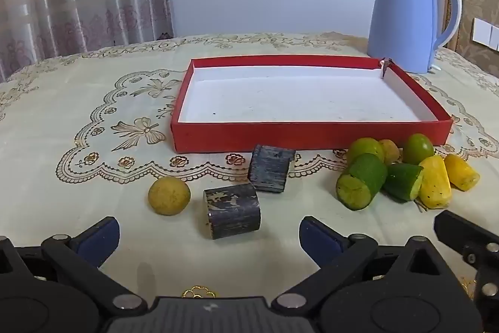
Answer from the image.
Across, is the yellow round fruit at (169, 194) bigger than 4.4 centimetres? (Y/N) N
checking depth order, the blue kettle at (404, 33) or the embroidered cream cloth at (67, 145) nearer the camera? the embroidered cream cloth
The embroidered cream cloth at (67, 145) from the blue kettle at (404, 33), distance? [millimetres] around 607 millimetres
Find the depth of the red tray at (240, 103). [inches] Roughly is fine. around 14 inches
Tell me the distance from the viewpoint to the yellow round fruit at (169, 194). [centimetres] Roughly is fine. around 20 centimetres
